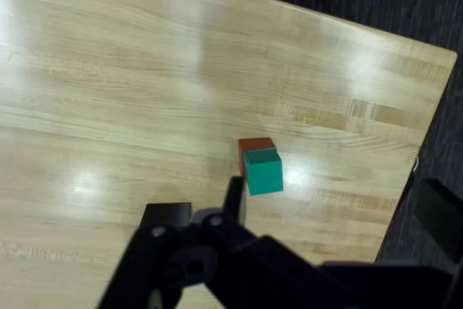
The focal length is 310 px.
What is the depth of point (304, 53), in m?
0.448
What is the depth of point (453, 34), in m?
1.492
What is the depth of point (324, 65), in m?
0.458
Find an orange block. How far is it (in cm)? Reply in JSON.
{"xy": [262, 143], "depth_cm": 45.9}
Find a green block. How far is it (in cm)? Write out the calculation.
Pixel: (262, 160)
Edges: (260, 149), (267, 192)
Span in the image = √((267 − 260)² + (192 − 149)²) = 44 px
Real span ≈ 6.0 cm
Depth = focal length × real span ÷ span in the image = 310 × 6.0 ÷ 44 = 42.3 cm
